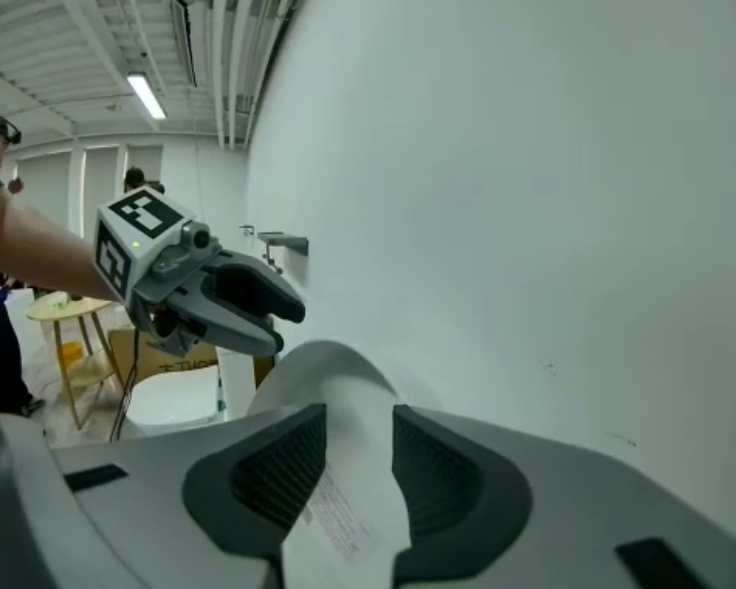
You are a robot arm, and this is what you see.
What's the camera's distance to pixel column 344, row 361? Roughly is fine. 9 in
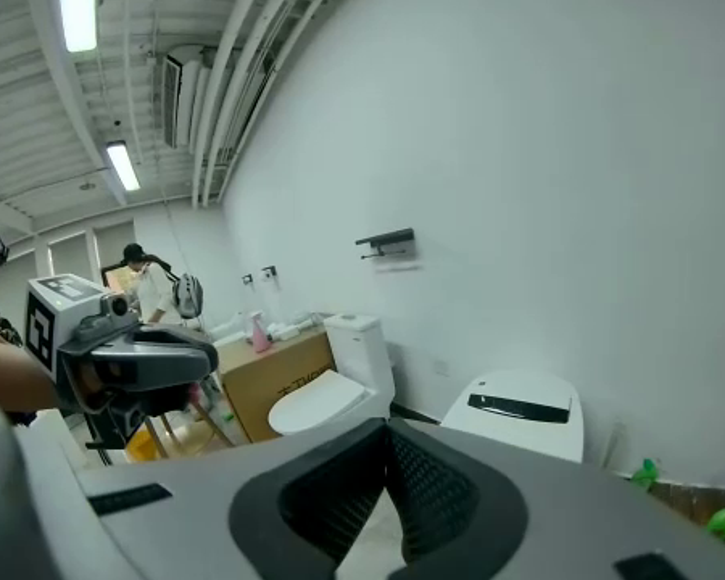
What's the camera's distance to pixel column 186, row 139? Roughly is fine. 86 in
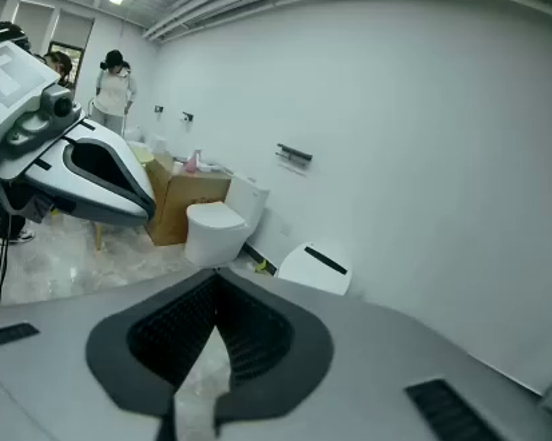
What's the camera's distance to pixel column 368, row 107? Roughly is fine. 52 in
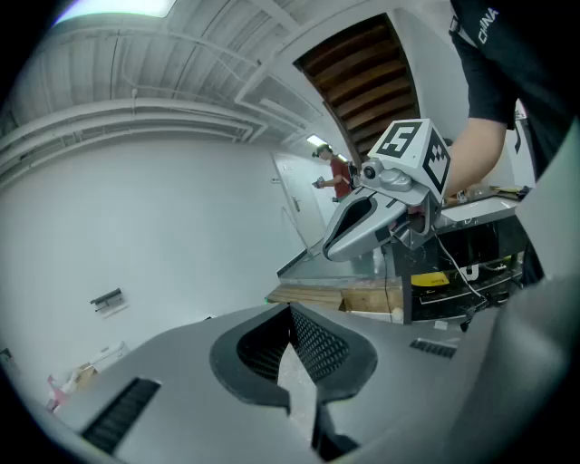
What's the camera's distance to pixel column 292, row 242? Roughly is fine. 95 in
